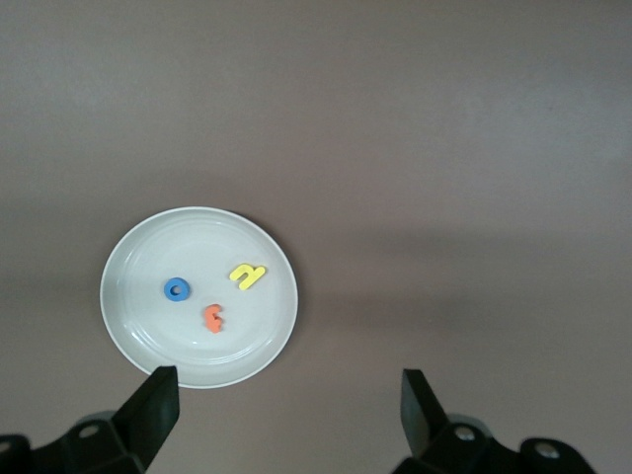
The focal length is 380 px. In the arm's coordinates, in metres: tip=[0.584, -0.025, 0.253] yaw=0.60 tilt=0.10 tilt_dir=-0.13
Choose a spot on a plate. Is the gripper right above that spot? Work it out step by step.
Plate: pixel (183, 278)
Going straight down, the gripper lands at: (288, 251)
Offset right in the image ≈ -0.112 m
Offset up in the image ≈ -0.026 m
Image right, in the arm's axes = (cos(yaw), sin(yaw)) = (cos(0.60), sin(0.60)) = (0.825, 0.565)
Image up, in the arm's axes = (-sin(yaw), cos(yaw)) = (-0.565, 0.825)
Move = offset right × image right + offset up × image up = -0.112 × (0.825, 0.565) + (-0.026) × (-0.565, 0.825) = (-0.078, -0.085) m
New position = tip + move = (0.584, -0.025) + (-0.078, -0.085) = (0.506, -0.110) m
Distance to move = √((-0.078)² + (-0.085)²) = 0.115 m
Lined up (within 0.02 m)? 0.115 ≥ 0.02, so no
